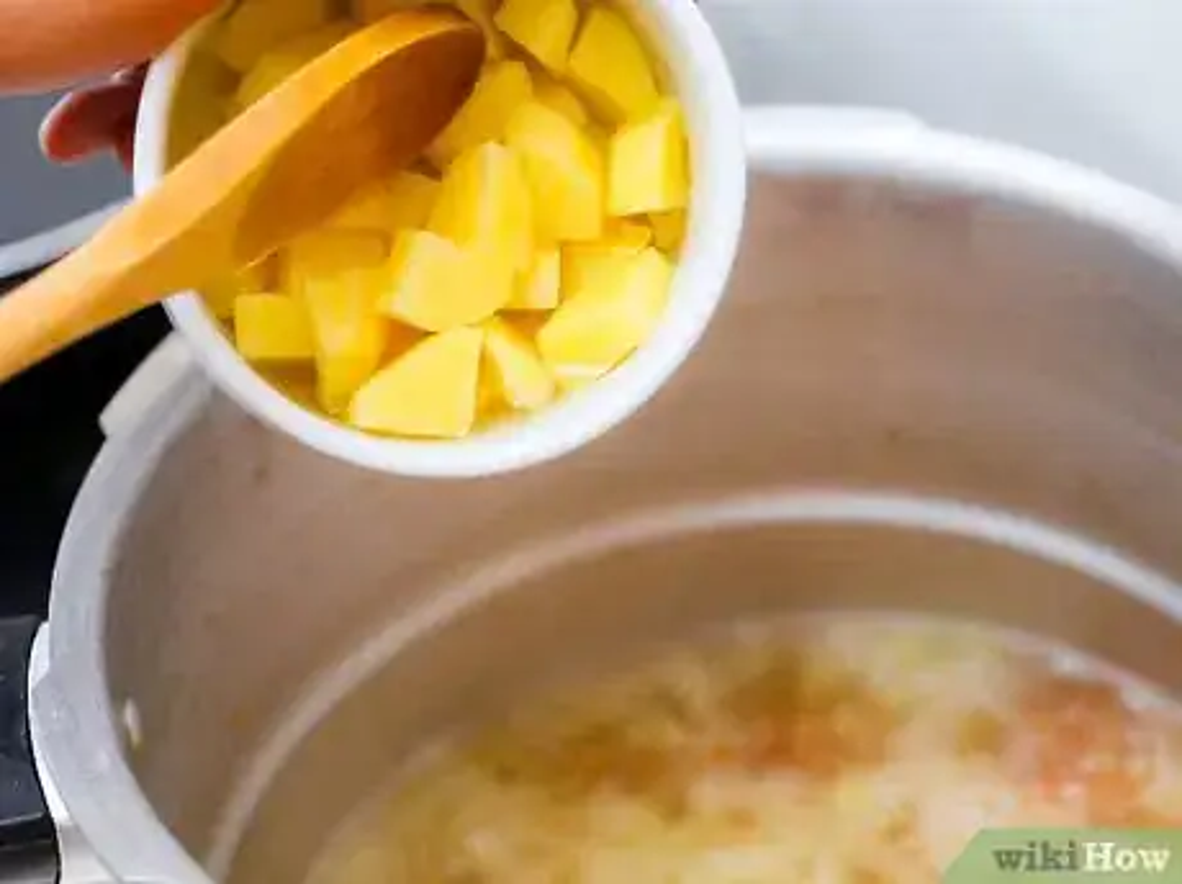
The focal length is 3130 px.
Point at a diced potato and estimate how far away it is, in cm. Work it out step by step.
Pixel: (345, 332)
Opposite edges: (337, 412), (353, 271)
Apparent span = sqrt((353 - 337)^2 + (412 - 271)^2) = 142 px
Actual span: about 2.6 cm
Depth = focal length * actual span / apparent span = 3130 * 2.6 / 142 = 57.3 cm
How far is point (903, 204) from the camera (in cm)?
67.6
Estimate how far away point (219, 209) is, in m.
0.535
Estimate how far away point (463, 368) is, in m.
0.571
